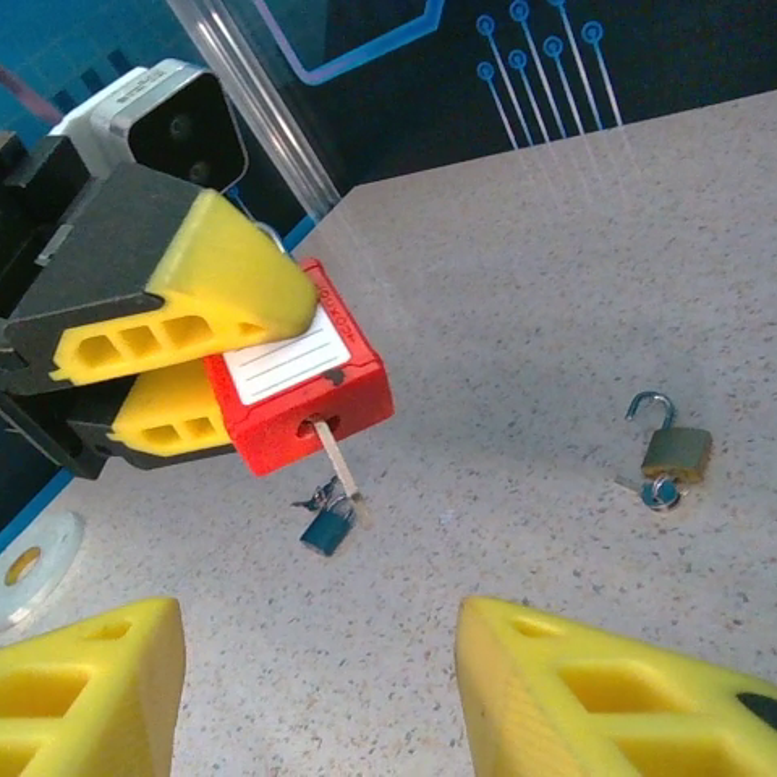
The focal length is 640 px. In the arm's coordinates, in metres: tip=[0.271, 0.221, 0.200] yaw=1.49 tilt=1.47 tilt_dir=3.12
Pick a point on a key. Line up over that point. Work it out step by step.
Key: at (332, 445)
Where the gripper would land: below the picture
Offset right in the picture ≈ -0.003 m
Offset up in the picture ≈ 0.057 m
Picture right, in the arm's axes = (cos(yaw), sin(yaw)) = (cos(1.49), sin(1.49)) = (0.081, 0.997)
Picture up, in the arm's axes = (-sin(yaw), cos(yaw)) = (-0.997, 0.081)
Move = offset right * picture right + offset up * picture up = -0.003 * (0.081, 0.997) + 0.057 * (-0.997, 0.081) = (-0.057, 0.002) m
Goal = tip + move = (0.271, 0.221) + (-0.057, 0.002) = (0.214, 0.223) m
Distance to move = sqrt((-0.057)^2 + 0.002^2) = 0.057 m
Lined up before moving (within 0.02 m)? 0.057 >= 0.02, so no
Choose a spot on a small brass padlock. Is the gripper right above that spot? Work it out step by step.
Small brass padlock: at (672, 452)
Where the gripper would land: below the picture
Offset right in the picture ≈ 0.087 m
Offset up in the picture ≈ 0.170 m
Picture right, in the arm's axes = (cos(yaw), sin(yaw)) = (cos(1.49), sin(1.49)) = (0.081, 0.997)
Picture up, in the arm's axes = (-sin(yaw), cos(yaw)) = (-0.997, 0.081)
Move = offset right * picture right + offset up * picture up = 0.087 * (0.081, 0.997) + 0.170 * (-0.997, 0.081) = (-0.162, 0.101) m
Goal = tip + move = (0.271, 0.221) + (-0.162, 0.101) = (0.109, 0.322) m
Distance to move = sqrt((-0.162)^2 + 0.101^2) = 0.191 m
Lined up (within 0.02 m)? 0.191 >= 0.02, so no
